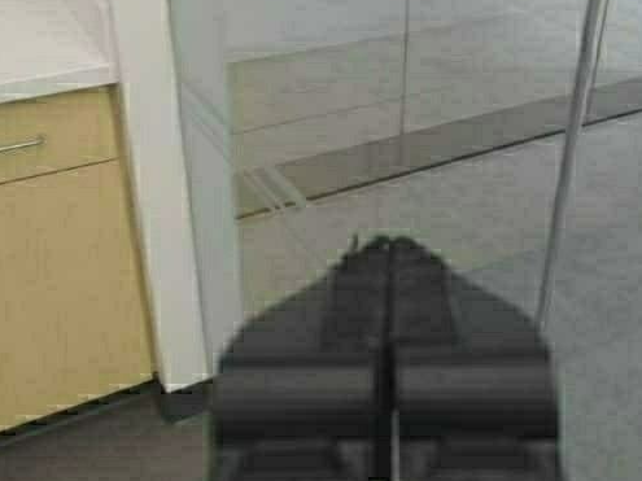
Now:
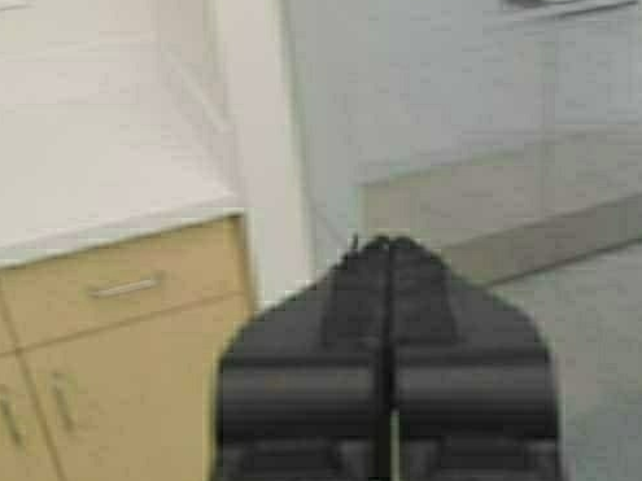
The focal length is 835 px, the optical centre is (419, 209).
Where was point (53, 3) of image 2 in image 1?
out of view
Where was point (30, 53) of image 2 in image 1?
out of view
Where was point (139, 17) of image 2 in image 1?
out of view
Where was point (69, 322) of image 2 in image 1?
out of view
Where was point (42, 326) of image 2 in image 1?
out of view
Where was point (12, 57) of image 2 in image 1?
out of view
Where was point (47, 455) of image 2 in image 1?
out of view
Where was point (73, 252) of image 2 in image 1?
out of view
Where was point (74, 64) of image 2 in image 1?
out of view
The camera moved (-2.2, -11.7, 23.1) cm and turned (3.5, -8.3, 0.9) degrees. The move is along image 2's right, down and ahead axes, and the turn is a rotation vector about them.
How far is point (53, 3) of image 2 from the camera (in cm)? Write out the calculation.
Match in image 1: out of view, so can't triangulate
Depth by eye ≈ 149.9 cm
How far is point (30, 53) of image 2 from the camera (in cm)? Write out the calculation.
Match in image 1: out of view, so can't triangulate
Depth by eye ≈ 151.6 cm
